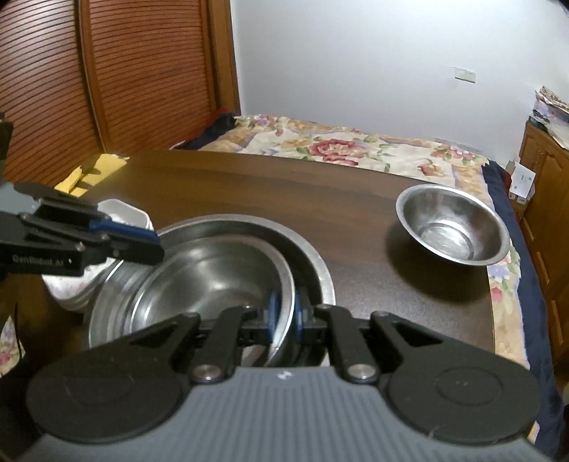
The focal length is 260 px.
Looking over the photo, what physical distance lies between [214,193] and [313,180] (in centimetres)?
13.9

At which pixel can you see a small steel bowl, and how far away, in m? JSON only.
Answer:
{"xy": [448, 227], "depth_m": 0.261}

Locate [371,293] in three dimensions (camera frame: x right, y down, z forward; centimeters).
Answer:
(7.3, 5.0, 21.2)

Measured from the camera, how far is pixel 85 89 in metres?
0.645

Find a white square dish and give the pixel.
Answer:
(131,213)

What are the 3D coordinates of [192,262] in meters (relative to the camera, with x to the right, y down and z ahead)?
(-0.069, 0.020, 0.187)

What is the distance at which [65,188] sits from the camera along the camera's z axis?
0.631 metres

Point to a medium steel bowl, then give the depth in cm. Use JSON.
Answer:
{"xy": [213, 277], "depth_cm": 18.9}

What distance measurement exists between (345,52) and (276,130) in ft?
3.257

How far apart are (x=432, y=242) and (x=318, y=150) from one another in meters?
0.947

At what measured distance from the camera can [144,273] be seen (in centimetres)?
17.2

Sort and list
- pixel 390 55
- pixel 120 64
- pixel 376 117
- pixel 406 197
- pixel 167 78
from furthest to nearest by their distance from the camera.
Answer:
1. pixel 376 117
2. pixel 390 55
3. pixel 167 78
4. pixel 120 64
5. pixel 406 197

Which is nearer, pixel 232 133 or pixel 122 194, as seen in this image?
pixel 122 194

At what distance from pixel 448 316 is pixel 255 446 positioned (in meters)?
0.208

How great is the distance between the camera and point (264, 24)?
162.7cm

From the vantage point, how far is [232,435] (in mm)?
38

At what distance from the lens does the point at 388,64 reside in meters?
1.498

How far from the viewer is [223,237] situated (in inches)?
7.24

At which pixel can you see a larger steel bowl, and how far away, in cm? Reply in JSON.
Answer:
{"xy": [313, 270], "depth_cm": 14.2}

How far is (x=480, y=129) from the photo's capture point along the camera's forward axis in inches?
56.99

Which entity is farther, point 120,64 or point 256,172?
point 120,64
